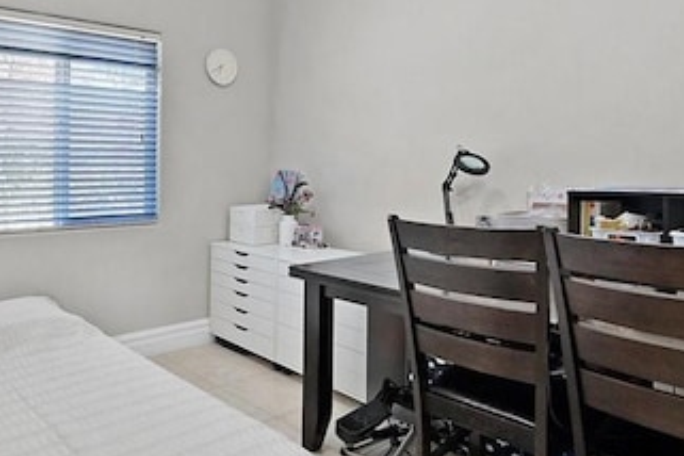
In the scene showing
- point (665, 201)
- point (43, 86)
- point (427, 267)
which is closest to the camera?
point (427, 267)

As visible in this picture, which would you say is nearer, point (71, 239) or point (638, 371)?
point (638, 371)

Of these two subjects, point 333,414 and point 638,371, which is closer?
point 638,371

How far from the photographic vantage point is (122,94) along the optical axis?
2.99 meters

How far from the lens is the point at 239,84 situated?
3586mm

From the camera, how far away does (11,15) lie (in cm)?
245

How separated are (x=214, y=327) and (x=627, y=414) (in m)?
2.53

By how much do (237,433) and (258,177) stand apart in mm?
2379

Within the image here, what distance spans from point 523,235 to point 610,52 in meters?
1.23

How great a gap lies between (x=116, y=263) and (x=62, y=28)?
1.33 m

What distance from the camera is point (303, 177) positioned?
11.9 ft

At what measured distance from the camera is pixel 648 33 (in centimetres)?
238

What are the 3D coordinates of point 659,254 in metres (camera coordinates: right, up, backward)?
(0.63, -0.04, -1.36)

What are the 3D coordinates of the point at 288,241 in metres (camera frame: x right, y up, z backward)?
(-0.35, -0.07, -3.43)

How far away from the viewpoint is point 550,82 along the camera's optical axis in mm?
2633

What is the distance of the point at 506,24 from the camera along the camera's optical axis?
2.73 metres

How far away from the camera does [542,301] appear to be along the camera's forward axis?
5.43ft

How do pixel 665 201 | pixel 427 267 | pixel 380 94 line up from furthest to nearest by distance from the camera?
pixel 380 94 > pixel 665 201 > pixel 427 267

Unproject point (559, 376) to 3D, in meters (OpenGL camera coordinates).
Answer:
(0.60, -0.42, -1.89)

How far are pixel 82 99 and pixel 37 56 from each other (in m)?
0.32

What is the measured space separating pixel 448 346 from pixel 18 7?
2.48 m

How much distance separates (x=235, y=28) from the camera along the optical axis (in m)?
3.51

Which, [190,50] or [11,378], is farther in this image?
[190,50]
